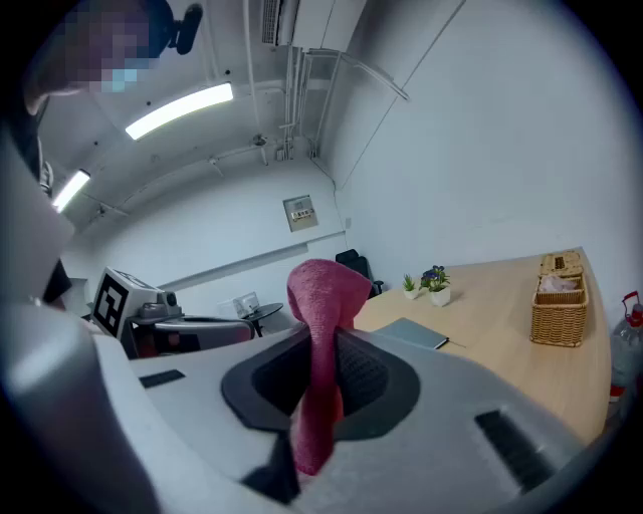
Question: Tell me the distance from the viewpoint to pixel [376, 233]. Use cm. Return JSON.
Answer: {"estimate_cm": 190.0}

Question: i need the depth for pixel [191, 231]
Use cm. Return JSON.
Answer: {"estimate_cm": 202.9}

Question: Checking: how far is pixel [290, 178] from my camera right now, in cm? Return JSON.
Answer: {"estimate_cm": 255.0}

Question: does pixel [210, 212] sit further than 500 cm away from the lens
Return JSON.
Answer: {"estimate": false}

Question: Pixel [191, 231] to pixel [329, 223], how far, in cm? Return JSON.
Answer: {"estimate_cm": 234.9}

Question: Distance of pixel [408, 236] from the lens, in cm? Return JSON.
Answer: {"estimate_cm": 137.7}

